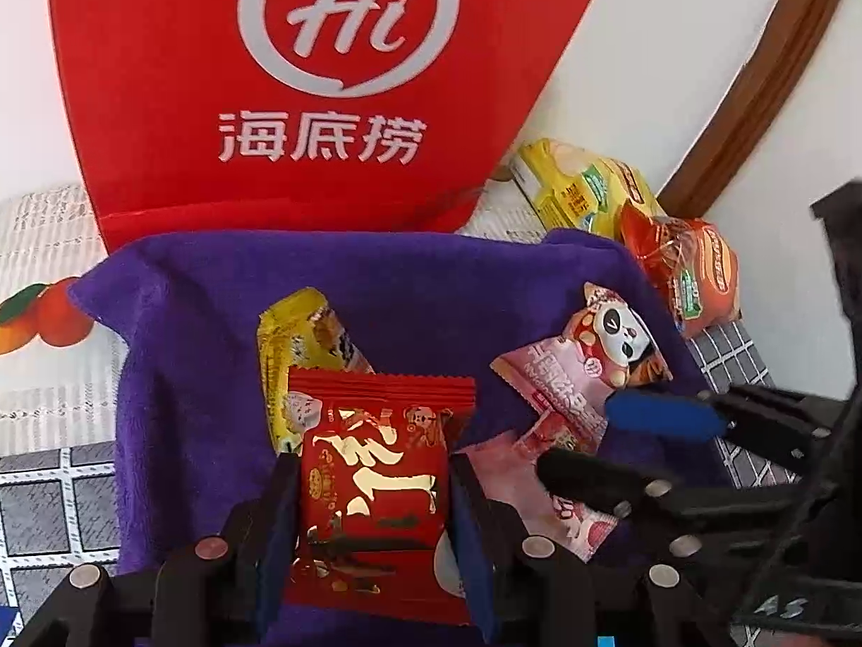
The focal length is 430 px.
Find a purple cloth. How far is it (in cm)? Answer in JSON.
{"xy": [421, 303], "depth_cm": 24.8}
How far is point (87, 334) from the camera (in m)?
0.196
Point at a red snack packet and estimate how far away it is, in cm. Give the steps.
Position in the image: (374, 548)
Opposite edges: (300, 494), (448, 498)
Apparent size = √((448 - 300)² + (498 - 494)²) = 148 px
Physical size ≈ 3.7 cm
Depth = focal length × physical size / apparent size = 430 × 3.7 / 148 = 10.8 cm
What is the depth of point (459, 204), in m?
0.251
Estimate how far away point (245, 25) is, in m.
0.118
